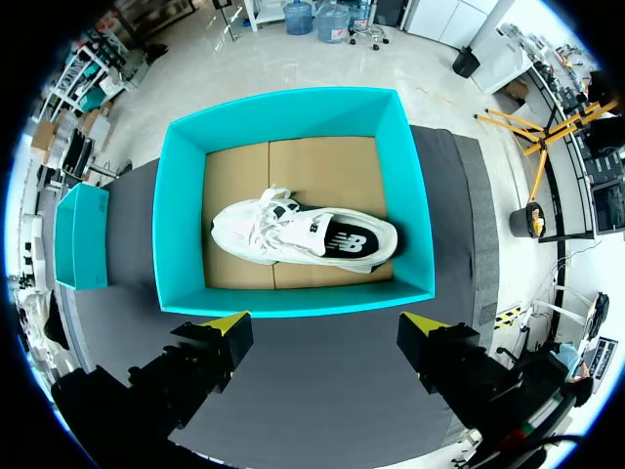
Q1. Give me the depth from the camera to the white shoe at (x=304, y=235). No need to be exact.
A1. 0.25 meters.

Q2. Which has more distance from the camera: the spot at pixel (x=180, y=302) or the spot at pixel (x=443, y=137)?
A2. The spot at pixel (x=443, y=137).

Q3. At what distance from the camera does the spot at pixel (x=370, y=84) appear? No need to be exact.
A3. 1.20 meters.

